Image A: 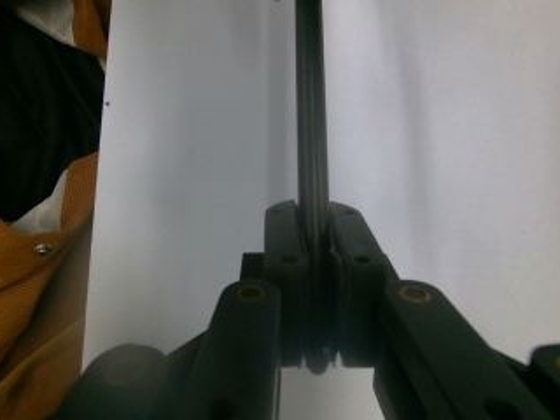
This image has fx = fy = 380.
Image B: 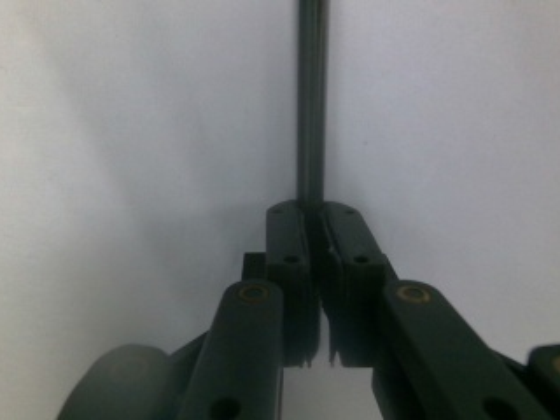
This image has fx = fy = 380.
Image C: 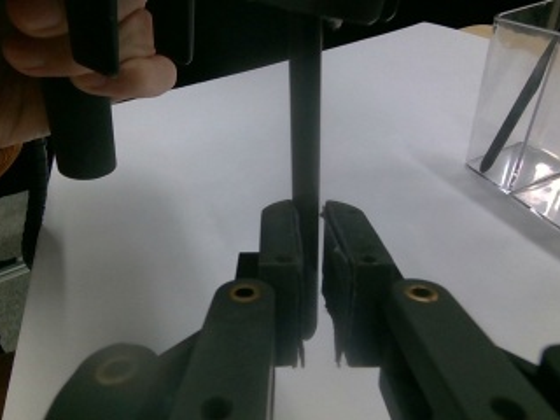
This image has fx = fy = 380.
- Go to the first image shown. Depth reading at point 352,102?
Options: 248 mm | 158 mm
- 158 mm
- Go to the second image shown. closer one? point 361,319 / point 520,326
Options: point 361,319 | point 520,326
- point 361,319
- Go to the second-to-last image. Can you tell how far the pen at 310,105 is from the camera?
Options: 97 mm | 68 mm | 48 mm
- 97 mm
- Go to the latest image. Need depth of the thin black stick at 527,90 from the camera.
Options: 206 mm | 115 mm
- 206 mm
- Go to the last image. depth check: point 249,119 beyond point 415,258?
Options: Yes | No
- Yes
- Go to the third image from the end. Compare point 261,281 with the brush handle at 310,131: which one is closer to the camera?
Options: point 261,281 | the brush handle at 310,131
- point 261,281
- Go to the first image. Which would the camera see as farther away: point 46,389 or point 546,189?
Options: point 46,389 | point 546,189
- point 46,389
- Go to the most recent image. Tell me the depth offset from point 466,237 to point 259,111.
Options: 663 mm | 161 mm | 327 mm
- 161 mm
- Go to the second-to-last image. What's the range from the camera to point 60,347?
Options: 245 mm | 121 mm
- 121 mm
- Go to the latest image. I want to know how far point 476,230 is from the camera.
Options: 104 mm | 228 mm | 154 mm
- 228 mm
